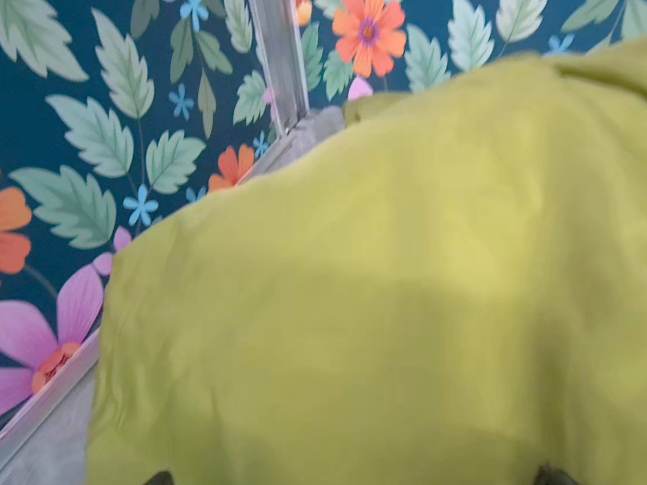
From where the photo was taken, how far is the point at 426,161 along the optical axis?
151 mm

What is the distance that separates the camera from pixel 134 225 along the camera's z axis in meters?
0.36

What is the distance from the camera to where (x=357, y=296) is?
140 millimetres

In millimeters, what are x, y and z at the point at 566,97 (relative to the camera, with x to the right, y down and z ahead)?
(95, -52, 145)

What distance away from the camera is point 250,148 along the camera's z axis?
49.8 cm

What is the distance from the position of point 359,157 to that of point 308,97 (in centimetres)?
39.9

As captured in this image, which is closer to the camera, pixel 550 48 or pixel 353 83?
pixel 550 48

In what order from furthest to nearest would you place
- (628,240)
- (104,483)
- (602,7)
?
(602,7)
(104,483)
(628,240)

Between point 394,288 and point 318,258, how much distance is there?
0.04 meters

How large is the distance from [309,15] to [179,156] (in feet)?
0.74

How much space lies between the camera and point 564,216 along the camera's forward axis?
12.0 centimetres

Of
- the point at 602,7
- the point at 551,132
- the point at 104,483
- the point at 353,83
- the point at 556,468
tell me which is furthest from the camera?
the point at 353,83

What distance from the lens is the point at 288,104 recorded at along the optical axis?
0.53 meters

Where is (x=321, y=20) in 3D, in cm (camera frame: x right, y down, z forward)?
(0.1, -24.2, 47.5)

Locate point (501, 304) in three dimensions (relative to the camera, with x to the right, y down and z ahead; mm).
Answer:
(57, 19, 116)

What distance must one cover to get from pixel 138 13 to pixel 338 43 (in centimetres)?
22.3

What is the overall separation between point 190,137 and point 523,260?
1.186 feet

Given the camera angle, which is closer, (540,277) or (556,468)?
(556,468)

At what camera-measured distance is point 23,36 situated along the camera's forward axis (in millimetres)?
273

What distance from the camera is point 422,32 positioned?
1.421ft

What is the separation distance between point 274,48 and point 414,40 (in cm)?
17.0

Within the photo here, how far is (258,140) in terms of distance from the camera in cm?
50.9

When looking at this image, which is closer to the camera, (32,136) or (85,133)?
(32,136)
